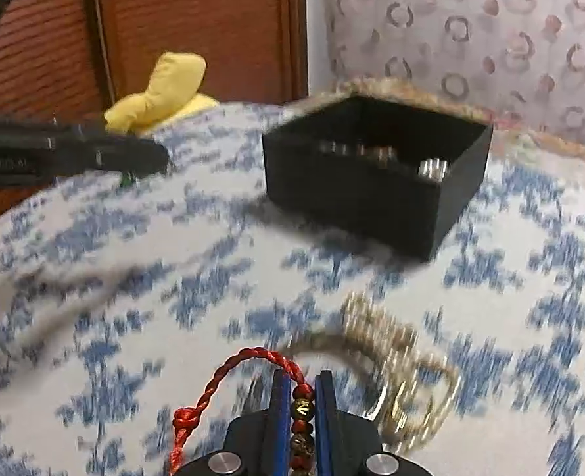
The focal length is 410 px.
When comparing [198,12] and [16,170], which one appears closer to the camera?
[16,170]

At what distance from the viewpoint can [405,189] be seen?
221mm

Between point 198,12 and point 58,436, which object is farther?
point 198,12

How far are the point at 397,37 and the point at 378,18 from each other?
0.508 ft

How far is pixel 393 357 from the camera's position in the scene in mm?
178

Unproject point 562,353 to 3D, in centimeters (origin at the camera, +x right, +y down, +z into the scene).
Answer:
(14.2, 5.7, 17.2)

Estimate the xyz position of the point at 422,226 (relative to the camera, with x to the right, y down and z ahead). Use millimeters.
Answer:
(75, -8, 226)

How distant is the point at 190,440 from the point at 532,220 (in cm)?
27.7

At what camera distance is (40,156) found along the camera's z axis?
131mm

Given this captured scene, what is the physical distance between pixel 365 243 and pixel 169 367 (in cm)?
14.2

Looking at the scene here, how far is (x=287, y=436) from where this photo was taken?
0.090m

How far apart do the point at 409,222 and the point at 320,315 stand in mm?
76

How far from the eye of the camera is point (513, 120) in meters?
1.844

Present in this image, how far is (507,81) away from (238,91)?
1.402 meters

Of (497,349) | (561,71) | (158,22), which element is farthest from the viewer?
(561,71)

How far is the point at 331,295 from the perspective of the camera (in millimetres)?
221

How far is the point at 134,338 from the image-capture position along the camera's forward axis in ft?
0.666

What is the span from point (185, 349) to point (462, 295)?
6.07 inches

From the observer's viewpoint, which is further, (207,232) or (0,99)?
(0,99)

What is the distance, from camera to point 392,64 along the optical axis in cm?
209.7

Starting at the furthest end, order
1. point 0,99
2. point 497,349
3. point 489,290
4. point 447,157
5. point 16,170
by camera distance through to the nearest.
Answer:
point 0,99 > point 447,157 > point 489,290 > point 497,349 > point 16,170

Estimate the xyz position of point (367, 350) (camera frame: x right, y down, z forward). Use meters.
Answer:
(0.034, 0.051, 0.179)

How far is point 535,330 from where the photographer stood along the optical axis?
0.187m
